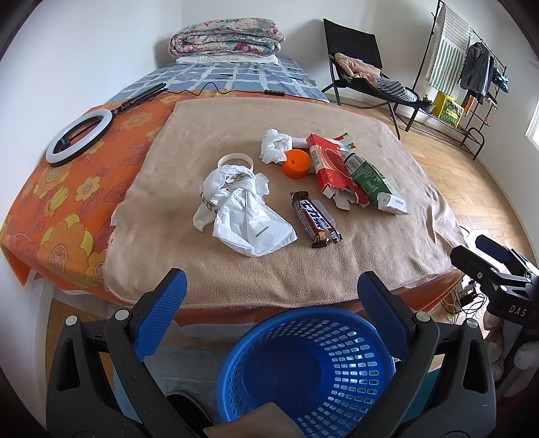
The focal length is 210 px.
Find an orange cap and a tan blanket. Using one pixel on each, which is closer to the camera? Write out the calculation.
Orange cap: at (296, 164), depth ≈ 31.2 cm
Tan blanket: at (235, 269), depth ≈ 22.2 cm
Depths: 22.2 < 31.2
Closer to the camera: tan blanket
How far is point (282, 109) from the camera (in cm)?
48.7
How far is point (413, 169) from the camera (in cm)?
43.5
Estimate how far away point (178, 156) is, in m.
0.328
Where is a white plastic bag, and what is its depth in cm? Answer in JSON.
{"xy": [246, 216], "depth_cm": 23.5}
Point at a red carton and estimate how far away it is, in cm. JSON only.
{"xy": [328, 168], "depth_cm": 30.1}
